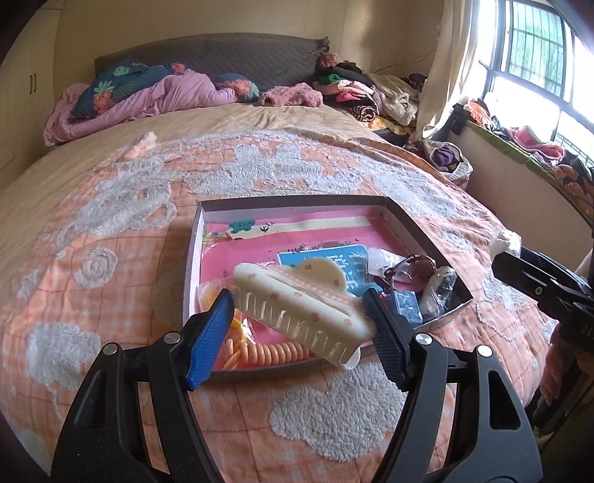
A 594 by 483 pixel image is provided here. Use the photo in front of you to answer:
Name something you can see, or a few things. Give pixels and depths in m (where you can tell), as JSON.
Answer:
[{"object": "pink floor", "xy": [247, 252], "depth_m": 0.278}, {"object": "small blue case", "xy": [408, 310]}, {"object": "orange spiral hair tie", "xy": [275, 351]}]

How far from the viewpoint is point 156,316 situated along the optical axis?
0.627 ft

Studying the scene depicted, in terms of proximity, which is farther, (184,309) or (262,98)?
(262,98)

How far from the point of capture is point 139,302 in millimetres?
197

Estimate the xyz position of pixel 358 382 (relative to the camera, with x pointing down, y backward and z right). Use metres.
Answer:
(0.131, -0.173, 0.056)

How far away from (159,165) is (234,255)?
1.189 ft

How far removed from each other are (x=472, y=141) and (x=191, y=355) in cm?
208.0

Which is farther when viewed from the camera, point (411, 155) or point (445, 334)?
point (411, 155)

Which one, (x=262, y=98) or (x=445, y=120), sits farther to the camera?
(x=445, y=120)

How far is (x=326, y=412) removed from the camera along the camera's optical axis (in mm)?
150

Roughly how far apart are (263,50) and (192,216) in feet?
6.17

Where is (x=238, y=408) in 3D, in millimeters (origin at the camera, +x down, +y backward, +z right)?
(137, -142, -47)

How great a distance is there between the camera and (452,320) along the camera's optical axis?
22.7 cm

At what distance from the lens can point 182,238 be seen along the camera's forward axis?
28.2 centimetres

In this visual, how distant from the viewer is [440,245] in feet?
1.09

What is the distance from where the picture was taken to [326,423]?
5.58 inches

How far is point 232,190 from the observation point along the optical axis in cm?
39.0

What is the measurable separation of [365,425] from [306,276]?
154 mm
